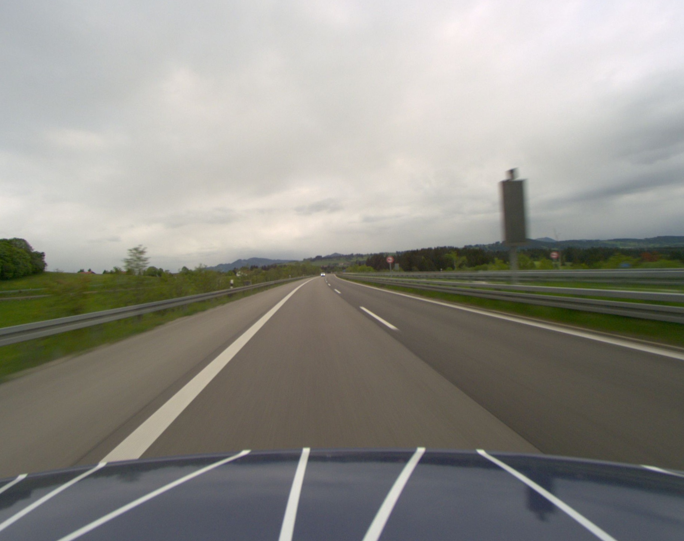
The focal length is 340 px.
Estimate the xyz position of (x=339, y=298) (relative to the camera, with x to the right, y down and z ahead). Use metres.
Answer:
(-0.30, 1.78, 21.62)

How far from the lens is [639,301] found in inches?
320

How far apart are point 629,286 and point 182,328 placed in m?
14.1

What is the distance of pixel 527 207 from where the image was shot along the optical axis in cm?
1488

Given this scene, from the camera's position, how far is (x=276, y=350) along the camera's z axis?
7333 millimetres

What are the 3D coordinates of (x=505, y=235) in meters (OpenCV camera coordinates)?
(6.50, -1.41, 14.67)

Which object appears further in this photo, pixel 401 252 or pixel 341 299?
pixel 401 252

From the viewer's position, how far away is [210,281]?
35.1 m

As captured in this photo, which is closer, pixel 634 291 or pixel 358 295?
pixel 634 291

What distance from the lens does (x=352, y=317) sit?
12.5m

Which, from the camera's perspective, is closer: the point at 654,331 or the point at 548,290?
the point at 654,331

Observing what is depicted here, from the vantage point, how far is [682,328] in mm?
6994

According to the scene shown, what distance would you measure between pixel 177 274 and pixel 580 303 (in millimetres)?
28320

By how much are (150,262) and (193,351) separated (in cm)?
1907

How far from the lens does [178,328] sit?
419 inches

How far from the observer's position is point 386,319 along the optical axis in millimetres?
12102

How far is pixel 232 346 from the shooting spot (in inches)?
305

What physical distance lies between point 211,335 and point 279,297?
1486cm

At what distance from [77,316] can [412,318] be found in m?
21.5

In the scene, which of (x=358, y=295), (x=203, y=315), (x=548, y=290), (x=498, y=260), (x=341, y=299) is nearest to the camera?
(x=548, y=290)

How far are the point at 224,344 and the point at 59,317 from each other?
14.5 metres

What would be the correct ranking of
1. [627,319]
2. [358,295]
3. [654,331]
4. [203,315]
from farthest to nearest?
[358,295] > [203,315] > [627,319] > [654,331]

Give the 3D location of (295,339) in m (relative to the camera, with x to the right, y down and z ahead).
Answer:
(-1.26, 1.77, 8.63)
